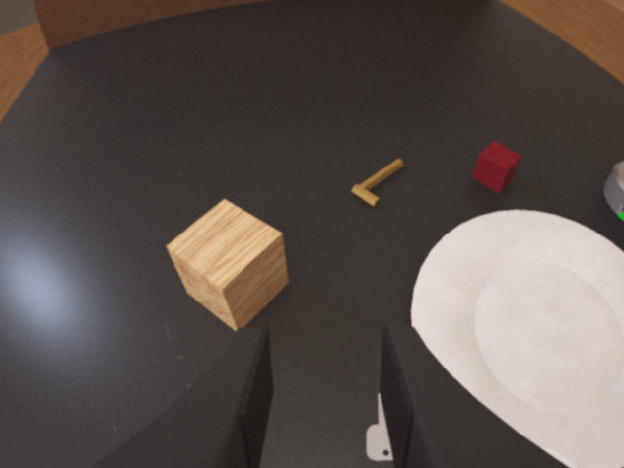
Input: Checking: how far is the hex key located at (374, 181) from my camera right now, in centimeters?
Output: Close to 37.3cm.
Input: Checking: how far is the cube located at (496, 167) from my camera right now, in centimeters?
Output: Somewhere near 35.5cm.
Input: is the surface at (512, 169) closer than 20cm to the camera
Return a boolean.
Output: false
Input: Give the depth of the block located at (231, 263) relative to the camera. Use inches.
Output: 10.0in, roughly.
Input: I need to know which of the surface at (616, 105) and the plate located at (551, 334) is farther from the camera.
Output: The surface at (616, 105) is farther.
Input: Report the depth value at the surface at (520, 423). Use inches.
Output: Close to 8.5in.
